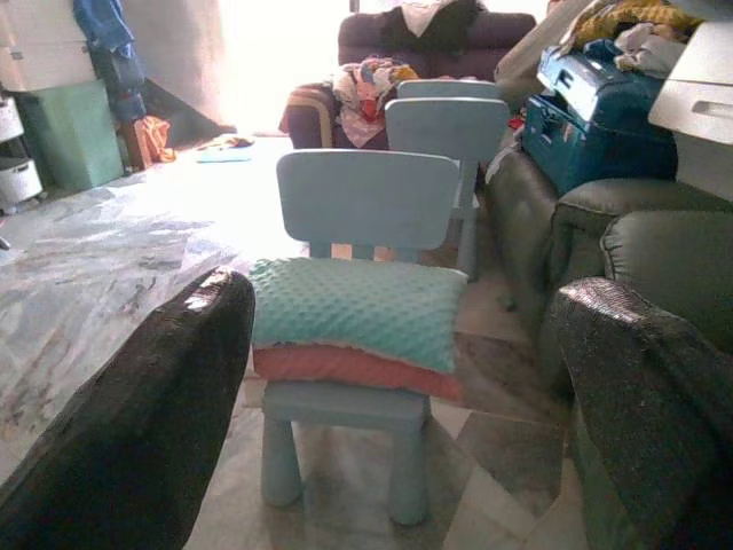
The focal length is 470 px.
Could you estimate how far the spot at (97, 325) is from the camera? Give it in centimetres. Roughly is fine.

149

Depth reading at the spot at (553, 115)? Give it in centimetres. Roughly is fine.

129

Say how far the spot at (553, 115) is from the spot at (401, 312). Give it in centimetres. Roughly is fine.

85

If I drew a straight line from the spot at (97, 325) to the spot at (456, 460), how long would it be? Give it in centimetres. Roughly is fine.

119

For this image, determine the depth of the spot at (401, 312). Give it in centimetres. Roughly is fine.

78

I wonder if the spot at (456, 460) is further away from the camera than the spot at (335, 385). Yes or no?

yes

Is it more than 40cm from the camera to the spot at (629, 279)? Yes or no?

yes

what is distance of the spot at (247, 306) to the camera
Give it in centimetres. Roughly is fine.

10

